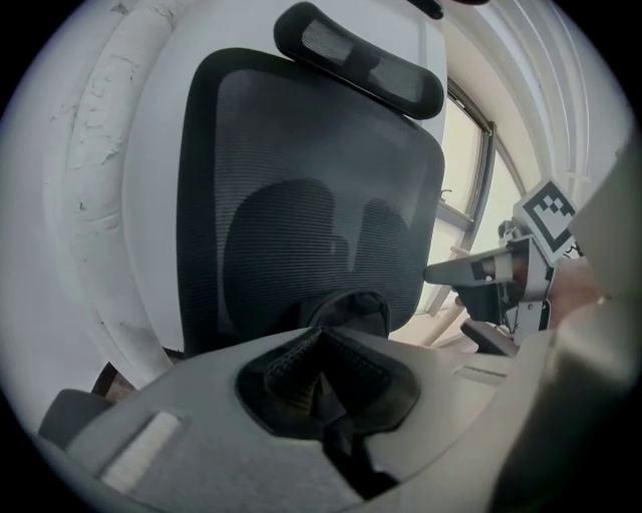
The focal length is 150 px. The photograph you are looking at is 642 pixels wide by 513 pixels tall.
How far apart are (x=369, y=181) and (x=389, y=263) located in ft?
0.47

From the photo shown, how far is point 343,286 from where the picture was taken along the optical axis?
0.23 m

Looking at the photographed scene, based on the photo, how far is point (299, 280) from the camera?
7.83 inches

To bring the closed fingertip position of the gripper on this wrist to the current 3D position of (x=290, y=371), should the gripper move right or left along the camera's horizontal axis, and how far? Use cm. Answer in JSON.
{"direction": "left", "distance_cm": 2.4}

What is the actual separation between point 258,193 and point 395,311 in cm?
32.5

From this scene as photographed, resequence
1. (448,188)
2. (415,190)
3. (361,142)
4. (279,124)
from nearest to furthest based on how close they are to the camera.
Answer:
(279,124) → (361,142) → (415,190) → (448,188)

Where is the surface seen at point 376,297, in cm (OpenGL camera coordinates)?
(8.8, -6.5, -22.7)

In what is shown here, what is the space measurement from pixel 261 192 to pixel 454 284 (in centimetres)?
24.2

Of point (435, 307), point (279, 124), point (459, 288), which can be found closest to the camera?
point (459, 288)

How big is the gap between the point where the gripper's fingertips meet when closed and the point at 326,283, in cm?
10.7

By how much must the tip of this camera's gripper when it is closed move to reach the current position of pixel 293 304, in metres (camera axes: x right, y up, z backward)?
(-0.046, -0.013, -0.091)

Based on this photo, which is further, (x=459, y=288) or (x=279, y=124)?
(x=279, y=124)

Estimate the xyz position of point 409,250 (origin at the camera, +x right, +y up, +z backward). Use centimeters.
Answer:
(17.8, 1.0, -27.9)

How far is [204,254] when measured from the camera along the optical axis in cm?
15.3

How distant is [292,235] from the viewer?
0.19 metres

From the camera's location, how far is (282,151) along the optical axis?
0.548 feet

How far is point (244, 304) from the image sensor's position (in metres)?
0.18

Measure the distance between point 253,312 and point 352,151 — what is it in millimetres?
274

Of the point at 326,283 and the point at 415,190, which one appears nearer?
the point at 326,283

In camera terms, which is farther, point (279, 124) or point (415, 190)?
point (415, 190)

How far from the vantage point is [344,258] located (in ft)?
0.73

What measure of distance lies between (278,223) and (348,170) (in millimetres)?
131

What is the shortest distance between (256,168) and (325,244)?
0.13 metres

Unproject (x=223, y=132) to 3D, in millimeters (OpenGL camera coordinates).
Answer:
(-119, 150, -134)

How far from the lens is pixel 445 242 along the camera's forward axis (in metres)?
0.91

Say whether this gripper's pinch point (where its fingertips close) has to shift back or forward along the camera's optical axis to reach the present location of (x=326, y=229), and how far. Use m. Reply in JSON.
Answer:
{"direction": "forward", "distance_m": 0.095}

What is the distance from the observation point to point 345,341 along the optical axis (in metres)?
0.08
